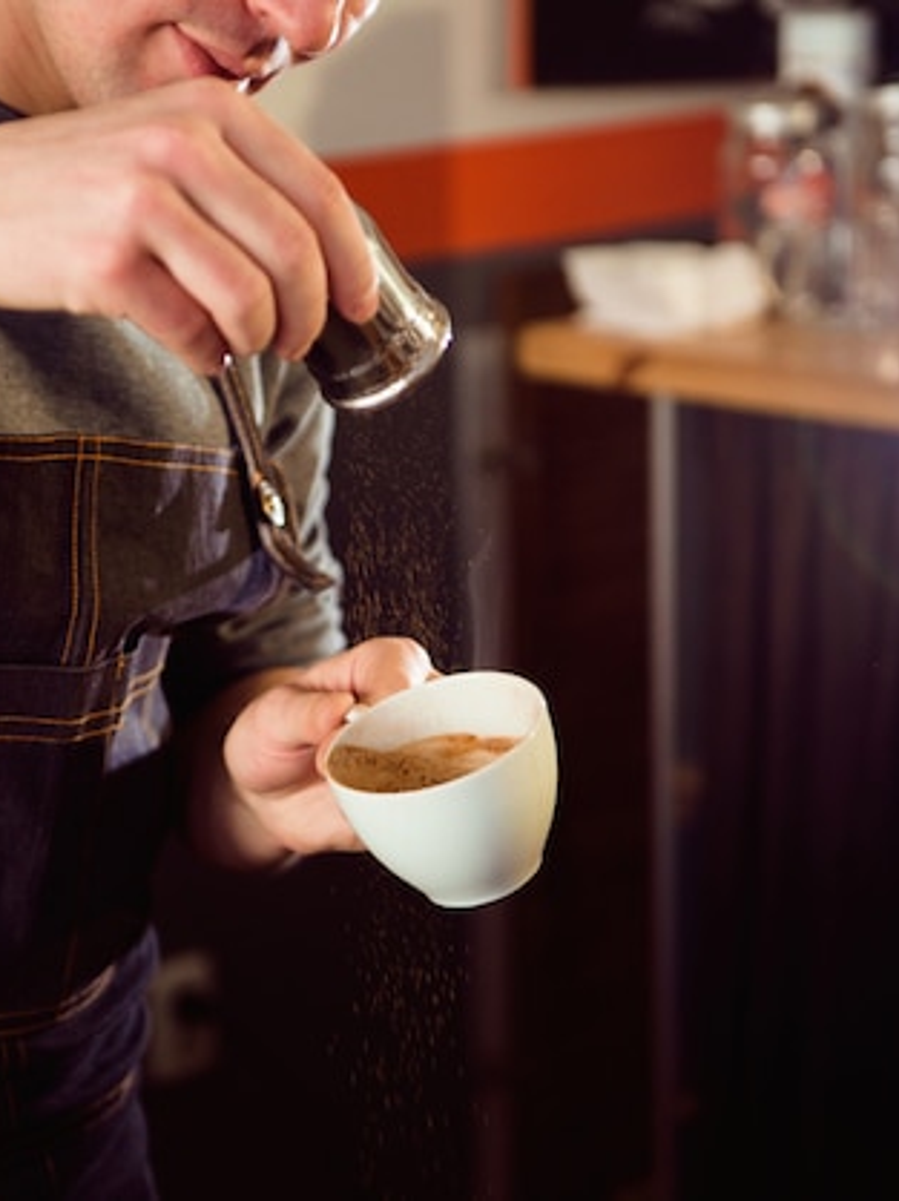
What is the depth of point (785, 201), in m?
3.064
